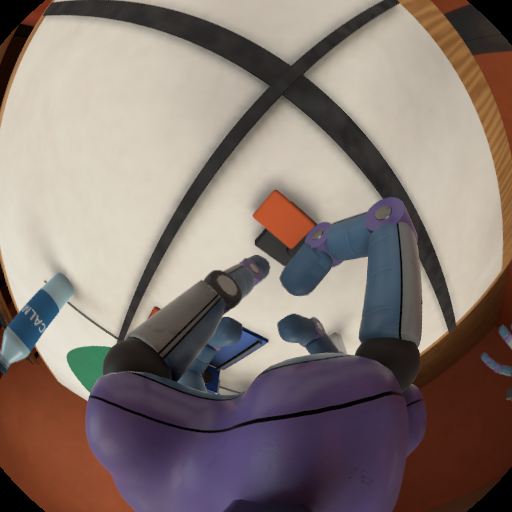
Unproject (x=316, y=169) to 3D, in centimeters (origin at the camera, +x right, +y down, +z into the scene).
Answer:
(8.0, -11.4, 23.9)

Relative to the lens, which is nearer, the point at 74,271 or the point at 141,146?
the point at 141,146

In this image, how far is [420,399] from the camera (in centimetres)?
4.0

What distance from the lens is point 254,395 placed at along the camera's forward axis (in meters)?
0.029

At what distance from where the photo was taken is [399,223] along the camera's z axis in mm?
65

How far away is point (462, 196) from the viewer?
233 mm

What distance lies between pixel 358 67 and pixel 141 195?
363 millimetres

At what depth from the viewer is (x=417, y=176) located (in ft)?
0.752

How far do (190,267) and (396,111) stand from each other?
1.339ft

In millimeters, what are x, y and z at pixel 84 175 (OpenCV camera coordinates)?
(-290, -136, 230)

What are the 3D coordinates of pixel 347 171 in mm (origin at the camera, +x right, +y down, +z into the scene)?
(125, -116, 237)

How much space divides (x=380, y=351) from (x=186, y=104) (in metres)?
0.295

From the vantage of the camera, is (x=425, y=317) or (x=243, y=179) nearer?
(x=243, y=179)

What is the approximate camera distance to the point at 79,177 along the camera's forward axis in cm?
23.0

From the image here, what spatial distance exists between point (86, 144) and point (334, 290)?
50.2 centimetres

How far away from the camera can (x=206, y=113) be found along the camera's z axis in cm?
20.2

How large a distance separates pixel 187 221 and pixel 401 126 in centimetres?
35.3

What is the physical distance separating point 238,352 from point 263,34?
58.6 centimetres

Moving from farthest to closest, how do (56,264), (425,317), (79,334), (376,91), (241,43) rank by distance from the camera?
(79,334), (425,317), (56,264), (376,91), (241,43)

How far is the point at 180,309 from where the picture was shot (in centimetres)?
7.0

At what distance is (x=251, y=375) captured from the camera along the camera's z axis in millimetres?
508

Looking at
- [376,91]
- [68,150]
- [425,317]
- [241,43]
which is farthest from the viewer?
[425,317]

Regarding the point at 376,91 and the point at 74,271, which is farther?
the point at 74,271
